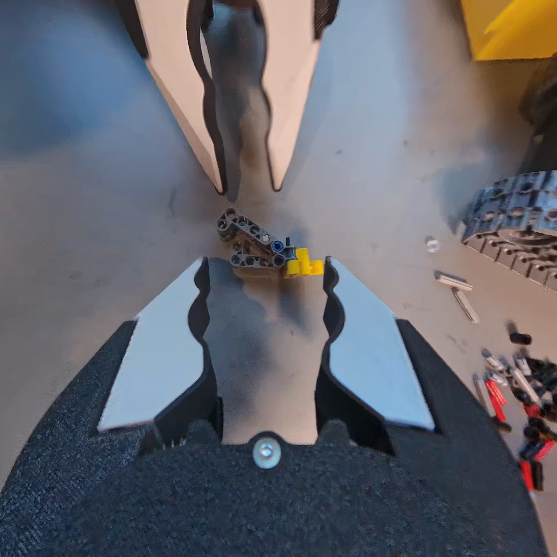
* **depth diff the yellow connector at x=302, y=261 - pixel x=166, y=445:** 0.09 metres
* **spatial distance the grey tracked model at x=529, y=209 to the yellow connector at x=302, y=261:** 0.13 metres
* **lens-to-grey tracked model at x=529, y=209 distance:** 0.15 metres
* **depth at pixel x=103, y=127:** 0.17 metres
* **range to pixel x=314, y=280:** 0.17 metres
